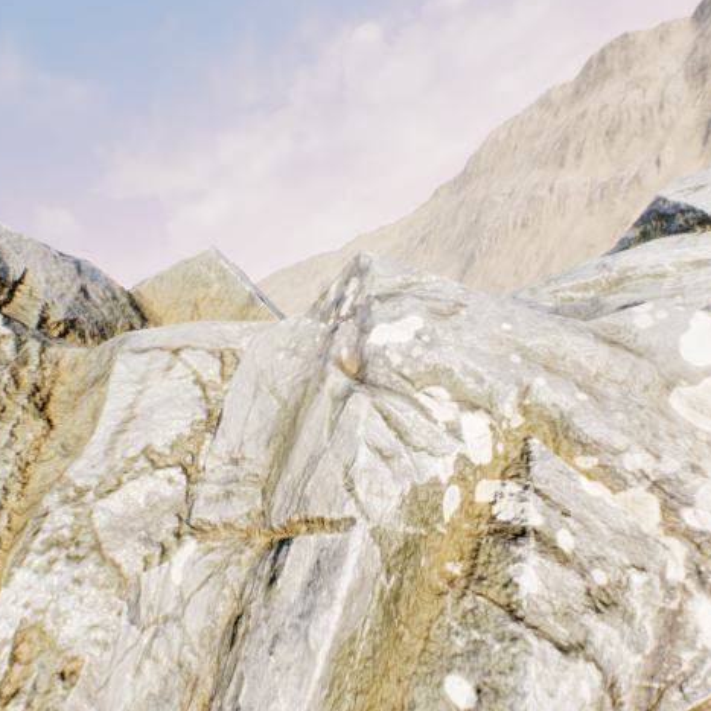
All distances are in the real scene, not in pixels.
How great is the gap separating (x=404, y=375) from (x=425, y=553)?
1959 millimetres

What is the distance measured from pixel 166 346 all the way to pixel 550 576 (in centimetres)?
825

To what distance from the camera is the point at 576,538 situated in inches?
162

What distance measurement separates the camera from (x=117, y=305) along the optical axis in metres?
14.0

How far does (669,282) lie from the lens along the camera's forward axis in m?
12.0

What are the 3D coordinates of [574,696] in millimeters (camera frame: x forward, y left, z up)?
(3448, -1554, -2410)

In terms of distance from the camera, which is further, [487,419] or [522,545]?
[487,419]

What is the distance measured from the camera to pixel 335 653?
13.0ft

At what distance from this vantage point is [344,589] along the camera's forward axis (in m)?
4.01

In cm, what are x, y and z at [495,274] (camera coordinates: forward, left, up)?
(7137, -2081, 1194)

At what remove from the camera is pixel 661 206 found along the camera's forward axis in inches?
615

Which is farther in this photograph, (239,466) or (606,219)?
(606,219)

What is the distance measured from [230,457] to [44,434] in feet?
16.6

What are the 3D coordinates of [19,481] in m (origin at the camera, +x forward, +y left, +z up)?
(8.65, 5.83, -2.19)

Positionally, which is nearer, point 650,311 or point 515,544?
point 515,544

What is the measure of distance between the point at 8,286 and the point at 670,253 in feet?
53.3

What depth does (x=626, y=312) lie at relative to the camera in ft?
18.1

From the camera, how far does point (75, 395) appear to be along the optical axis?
32.5 ft

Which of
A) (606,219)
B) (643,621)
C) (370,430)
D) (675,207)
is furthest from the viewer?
(606,219)

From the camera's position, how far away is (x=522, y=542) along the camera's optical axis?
423cm

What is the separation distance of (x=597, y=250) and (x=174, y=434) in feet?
189

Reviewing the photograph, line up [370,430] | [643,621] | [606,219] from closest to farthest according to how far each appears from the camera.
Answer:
[643,621]
[370,430]
[606,219]

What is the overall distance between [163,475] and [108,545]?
128cm
